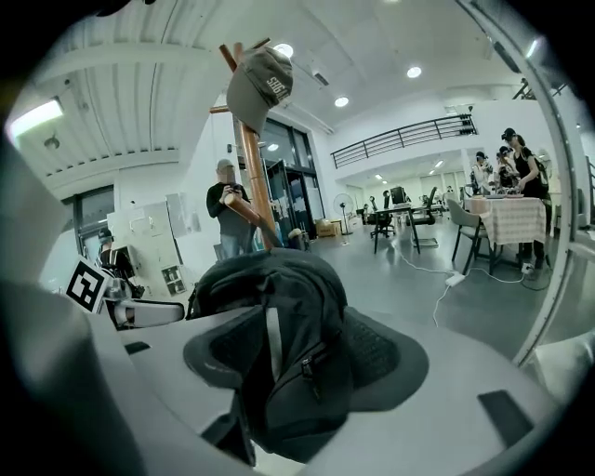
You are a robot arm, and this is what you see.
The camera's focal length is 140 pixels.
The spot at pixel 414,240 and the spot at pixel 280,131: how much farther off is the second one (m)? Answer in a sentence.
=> I'd say 1.9 metres.
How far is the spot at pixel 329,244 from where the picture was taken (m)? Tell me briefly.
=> Depth: 3.7 metres.
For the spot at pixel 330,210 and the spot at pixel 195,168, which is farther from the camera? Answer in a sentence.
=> The spot at pixel 330,210 is the farther one.
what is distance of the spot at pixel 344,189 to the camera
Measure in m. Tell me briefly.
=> Close to 6.1 metres.
